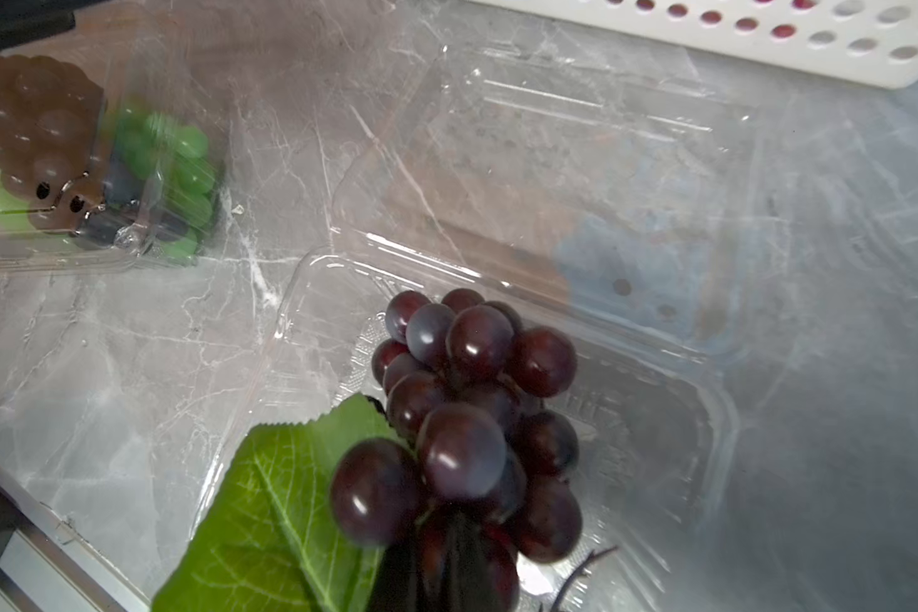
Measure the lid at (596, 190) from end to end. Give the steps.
Real size ≈ 20.3 cm
Endpoints: (379, 126), (755, 237)
Size in the image = √((755 - 379)² + (237 - 126)²) = 392 px
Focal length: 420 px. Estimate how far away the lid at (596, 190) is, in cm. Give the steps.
Depth = focal length × real size / size in the image = 420 × 20.3 / 392 = 21.8 cm
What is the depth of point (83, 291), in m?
0.28
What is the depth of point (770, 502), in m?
0.18
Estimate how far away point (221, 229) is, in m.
0.26
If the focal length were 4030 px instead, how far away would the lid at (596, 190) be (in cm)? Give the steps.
Depth = focal length × real size / size in the image = 4030 × 20.3 / 392 = 208.7 cm
